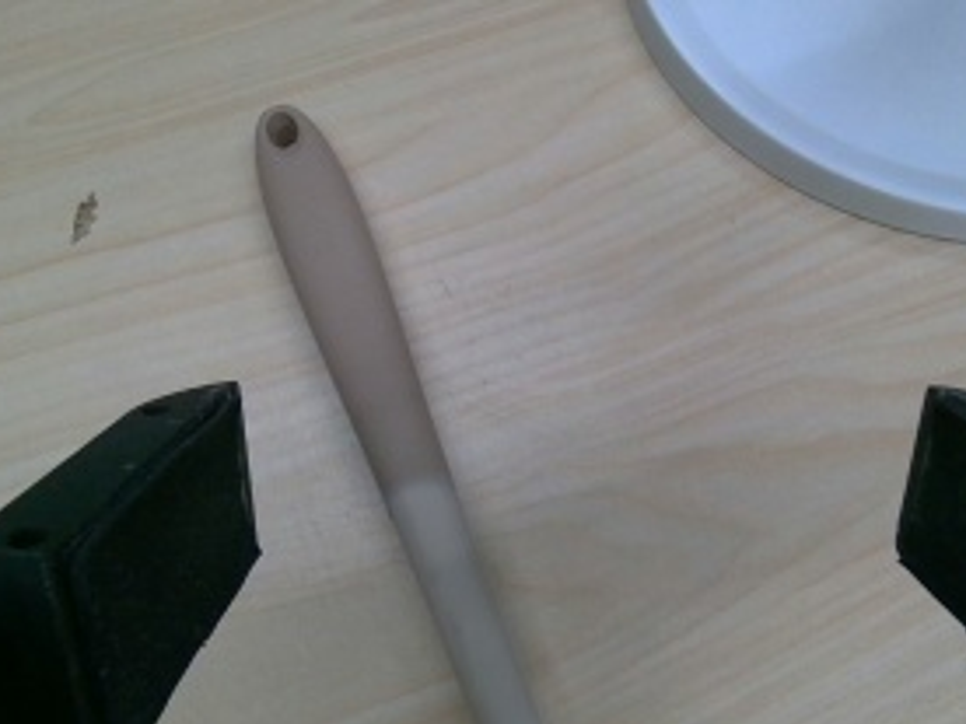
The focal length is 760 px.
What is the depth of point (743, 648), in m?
0.176
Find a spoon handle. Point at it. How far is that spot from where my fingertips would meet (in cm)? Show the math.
Where the fingertips would meet: pixel (591, 433), depth ~ 11.2 cm
Spoon handle: pixel (386, 403), depth ~ 17.8 cm
Ahead = object depth - fingertip depth = 17.8 - 11.2 = 6.6 cm
Right of the fingertips ~ -4.2 cm
Down from the fingertips ~ -0.6 cm
Straight-line distance = sqrt(ahead**2 + right**2 + down**2) = sqrt(6.6**2 + (-4.2)**2 + (-0.6)**2) = 7.8 cm
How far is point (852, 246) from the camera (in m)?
0.210
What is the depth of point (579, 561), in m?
0.182
